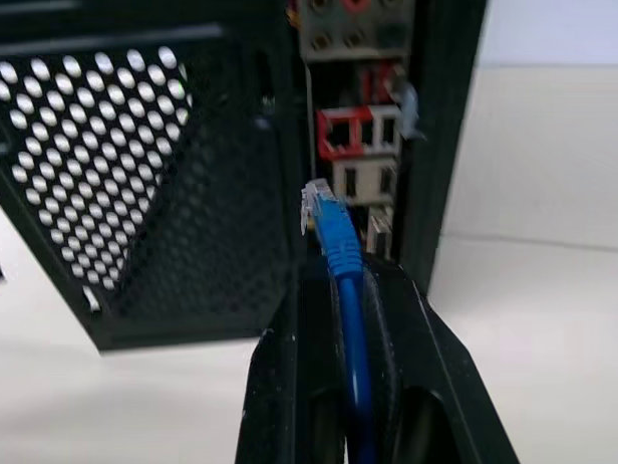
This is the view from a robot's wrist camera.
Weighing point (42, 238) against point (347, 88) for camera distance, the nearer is point (347, 88).
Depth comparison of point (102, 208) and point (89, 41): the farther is point (102, 208).
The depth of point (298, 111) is 5.9 in.
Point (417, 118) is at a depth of 6.1 in.
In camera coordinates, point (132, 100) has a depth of 5.6 in.
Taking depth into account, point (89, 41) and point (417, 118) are 4.7 in apart.
